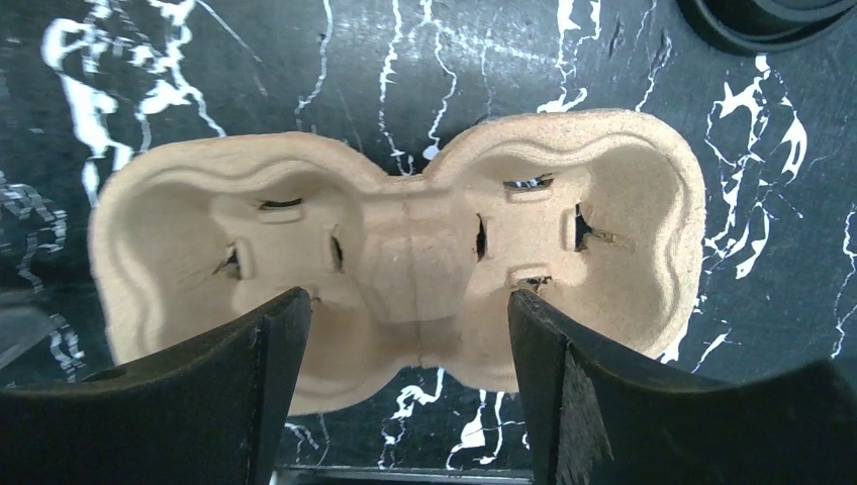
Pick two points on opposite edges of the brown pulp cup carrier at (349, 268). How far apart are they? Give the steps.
Actual size ≈ 20.9 cm
Opposite edges: (98, 287), (700, 243)
Size in pixels = sqrt((700 - 98)^2 + (287 - 243)^2) = 604 px
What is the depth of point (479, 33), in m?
0.18
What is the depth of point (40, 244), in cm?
19.3
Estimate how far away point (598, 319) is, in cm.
17.6
